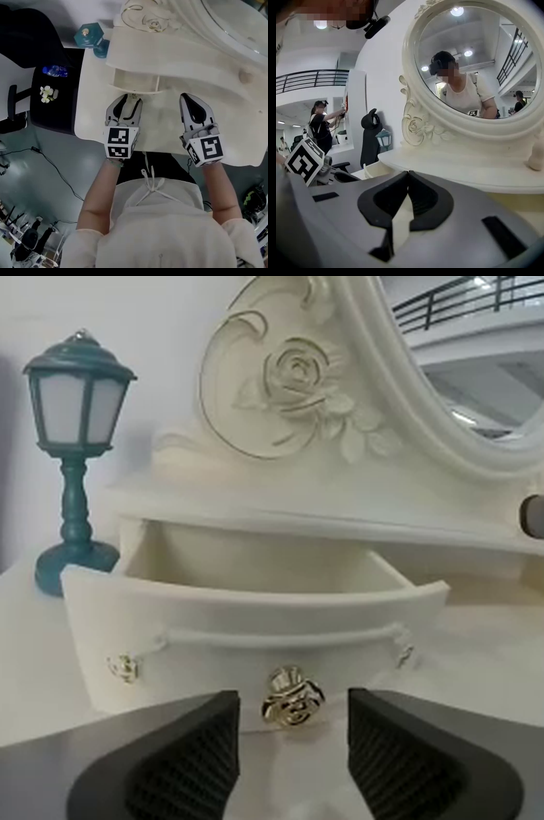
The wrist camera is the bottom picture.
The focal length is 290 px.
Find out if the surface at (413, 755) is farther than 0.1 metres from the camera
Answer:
Nope
